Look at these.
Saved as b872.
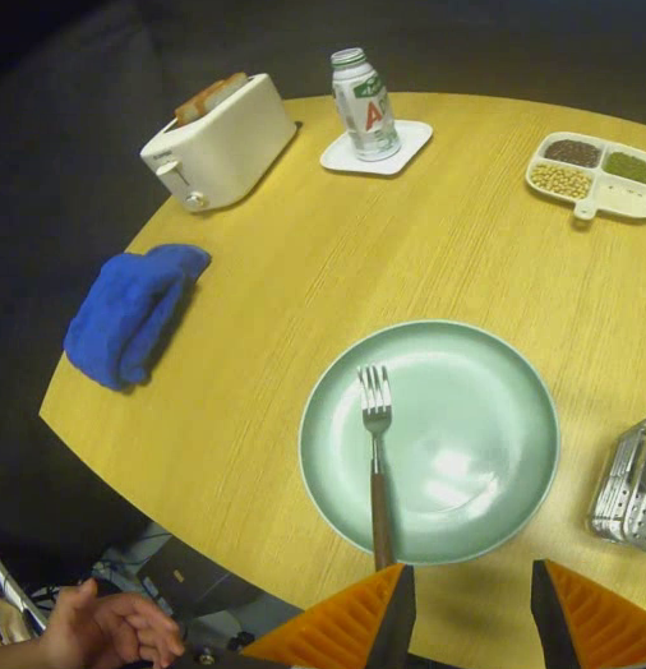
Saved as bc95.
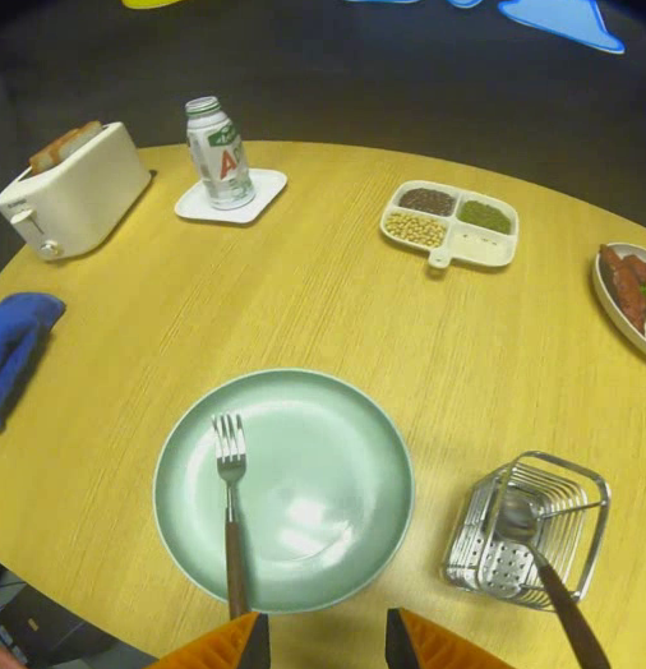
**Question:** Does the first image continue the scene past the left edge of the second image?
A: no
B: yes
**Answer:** B

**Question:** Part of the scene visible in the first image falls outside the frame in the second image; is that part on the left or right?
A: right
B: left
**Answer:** B

